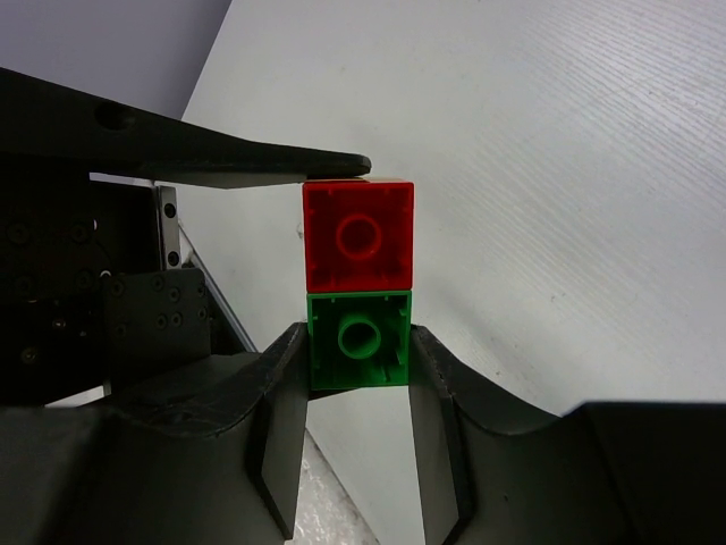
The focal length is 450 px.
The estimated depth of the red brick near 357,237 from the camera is 0.13 metres.
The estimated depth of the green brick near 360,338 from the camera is 0.14 metres.
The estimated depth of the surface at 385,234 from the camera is 0.13 metres.
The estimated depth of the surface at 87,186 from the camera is 0.14 metres.
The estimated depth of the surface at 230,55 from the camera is 0.53 metres.
